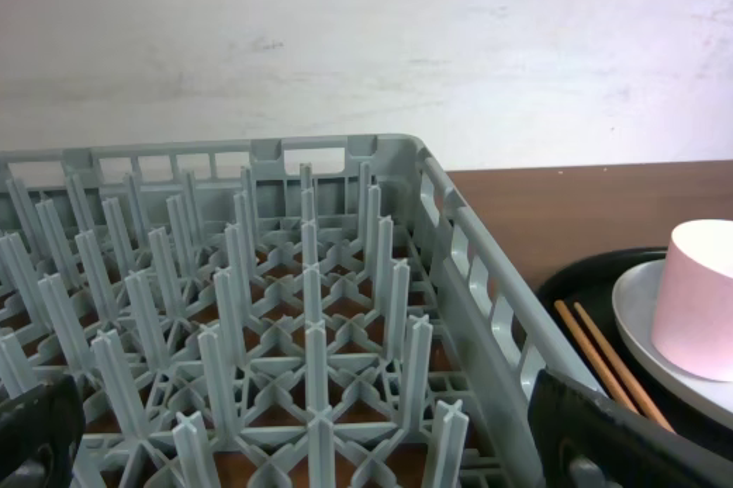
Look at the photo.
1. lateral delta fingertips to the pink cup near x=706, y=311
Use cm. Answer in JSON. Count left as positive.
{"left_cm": -23.6}
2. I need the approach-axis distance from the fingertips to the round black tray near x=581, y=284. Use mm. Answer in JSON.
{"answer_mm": 261}
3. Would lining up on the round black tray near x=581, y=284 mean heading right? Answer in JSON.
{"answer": true}
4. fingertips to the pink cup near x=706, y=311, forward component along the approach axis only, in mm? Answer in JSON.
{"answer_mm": 150}
